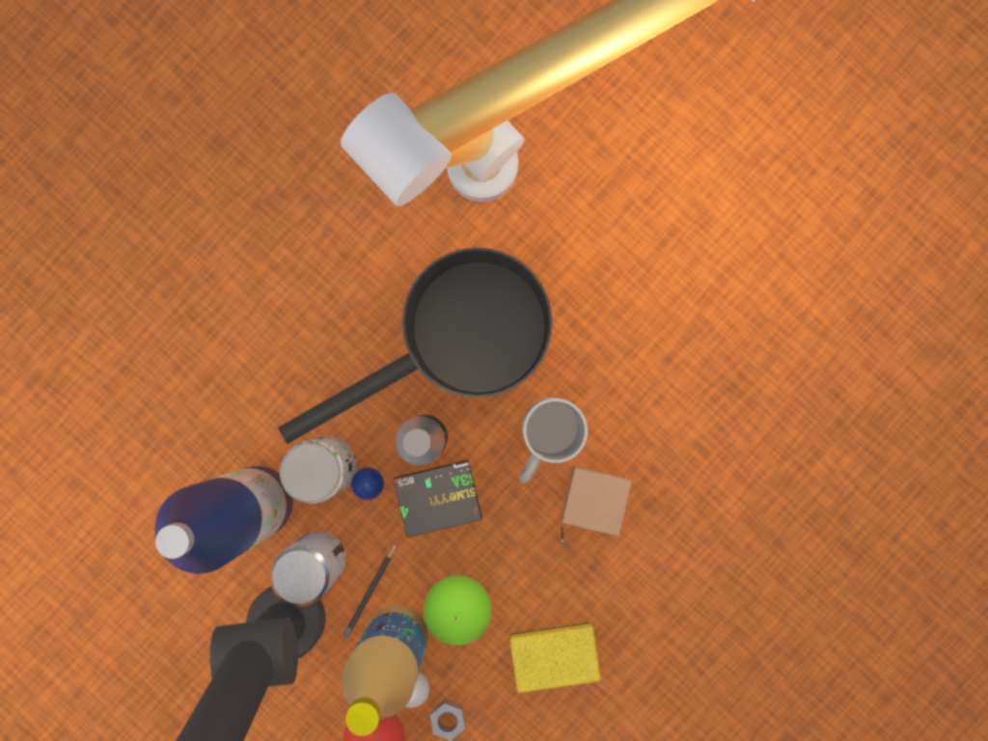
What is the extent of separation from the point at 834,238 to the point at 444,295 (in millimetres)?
482

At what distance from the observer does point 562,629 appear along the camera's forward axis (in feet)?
3.881

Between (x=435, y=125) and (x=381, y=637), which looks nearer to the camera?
(x=435, y=125)

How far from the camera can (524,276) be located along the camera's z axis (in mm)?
1171

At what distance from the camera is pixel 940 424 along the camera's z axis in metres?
1.199

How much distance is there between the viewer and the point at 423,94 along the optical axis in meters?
1.211

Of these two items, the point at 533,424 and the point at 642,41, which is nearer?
the point at 642,41

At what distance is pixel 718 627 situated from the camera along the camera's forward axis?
119.7cm

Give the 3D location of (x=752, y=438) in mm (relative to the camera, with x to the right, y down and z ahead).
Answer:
(315, 83, 1201)

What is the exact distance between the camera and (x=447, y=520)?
3.856ft

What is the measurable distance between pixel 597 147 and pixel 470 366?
12.24 inches

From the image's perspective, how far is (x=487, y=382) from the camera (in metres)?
1.201

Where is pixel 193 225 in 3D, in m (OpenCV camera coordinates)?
(-0.370, -0.179, 1.211)

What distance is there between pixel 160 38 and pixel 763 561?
980 millimetres

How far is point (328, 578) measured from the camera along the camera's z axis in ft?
3.555

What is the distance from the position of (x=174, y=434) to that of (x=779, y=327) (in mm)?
752

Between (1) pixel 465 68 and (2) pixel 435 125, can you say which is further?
(1) pixel 465 68
